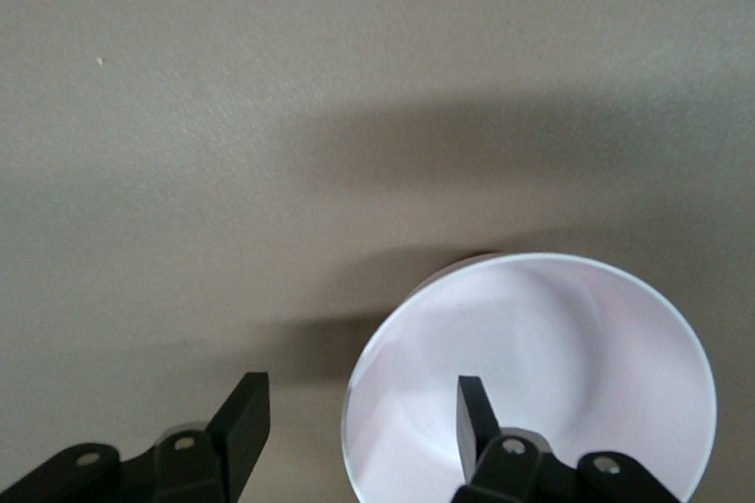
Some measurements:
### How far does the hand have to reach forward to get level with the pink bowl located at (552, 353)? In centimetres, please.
2.8 centimetres

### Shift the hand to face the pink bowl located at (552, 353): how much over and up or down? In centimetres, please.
7.3 centimetres right, 1.2 centimetres up

